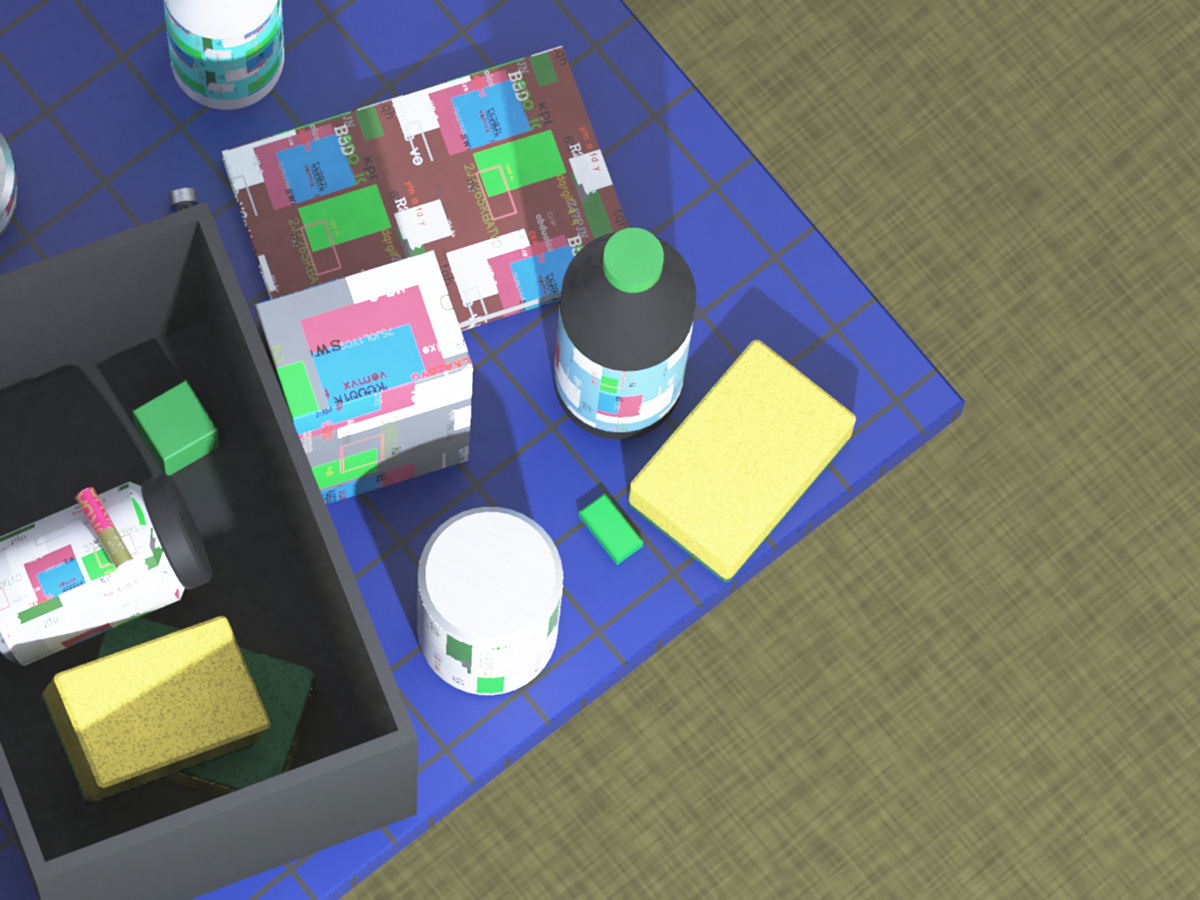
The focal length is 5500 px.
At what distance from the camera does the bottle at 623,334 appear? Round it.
Approximately 2.8 m.

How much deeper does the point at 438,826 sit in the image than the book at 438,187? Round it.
Approximately 0.8 m.

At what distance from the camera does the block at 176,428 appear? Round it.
Approximately 2.9 m.

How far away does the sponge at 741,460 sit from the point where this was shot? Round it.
Approximately 2.9 m.

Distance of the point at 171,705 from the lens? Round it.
Approximately 2.8 m.

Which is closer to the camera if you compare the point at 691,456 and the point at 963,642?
The point at 691,456.

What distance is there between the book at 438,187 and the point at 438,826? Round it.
Approximately 0.9 m.

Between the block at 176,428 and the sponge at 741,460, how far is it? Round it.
Approximately 0.3 m.

